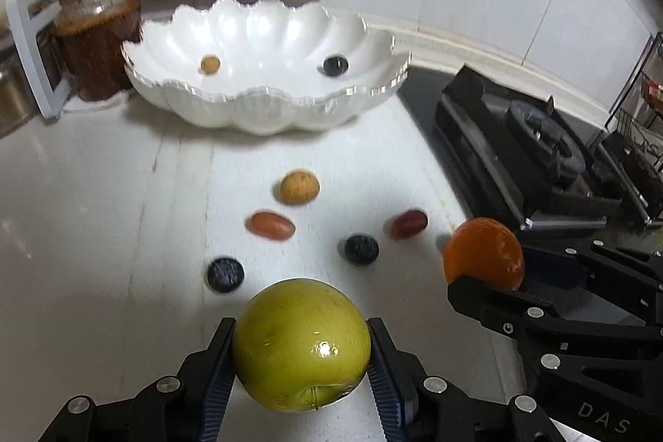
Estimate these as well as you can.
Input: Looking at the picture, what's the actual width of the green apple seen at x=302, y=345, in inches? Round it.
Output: The green apple seen at x=302, y=345: about 2 in.
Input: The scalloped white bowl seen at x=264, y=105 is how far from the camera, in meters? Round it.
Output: The depth is 0.19 m.
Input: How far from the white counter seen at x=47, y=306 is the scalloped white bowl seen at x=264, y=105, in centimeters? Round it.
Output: Just about 20 cm.
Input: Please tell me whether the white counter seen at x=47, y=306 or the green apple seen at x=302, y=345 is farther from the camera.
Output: The white counter lies farther out.
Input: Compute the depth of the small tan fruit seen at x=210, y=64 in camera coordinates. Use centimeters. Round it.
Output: It's about 30 cm away.
